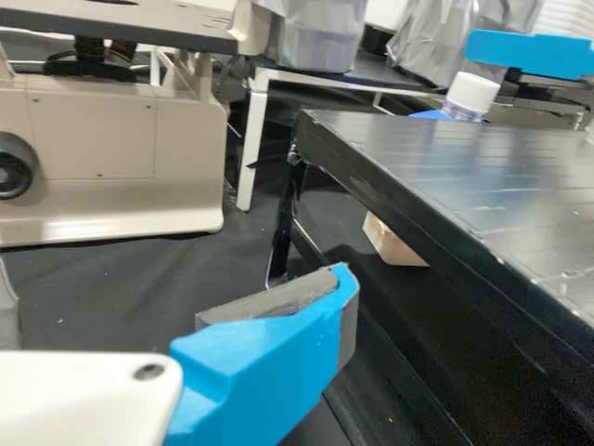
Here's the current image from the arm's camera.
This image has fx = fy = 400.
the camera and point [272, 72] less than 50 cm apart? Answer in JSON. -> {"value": true}
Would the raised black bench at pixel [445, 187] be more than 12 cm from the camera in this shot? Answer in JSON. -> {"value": true}
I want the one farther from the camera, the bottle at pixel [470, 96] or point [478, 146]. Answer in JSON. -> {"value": "bottle at pixel [470, 96]"}
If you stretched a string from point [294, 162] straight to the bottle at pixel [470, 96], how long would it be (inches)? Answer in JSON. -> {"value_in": 7.1}
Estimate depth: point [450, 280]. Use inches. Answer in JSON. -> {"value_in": 6.8}
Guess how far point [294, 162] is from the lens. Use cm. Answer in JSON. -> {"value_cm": 29.6}
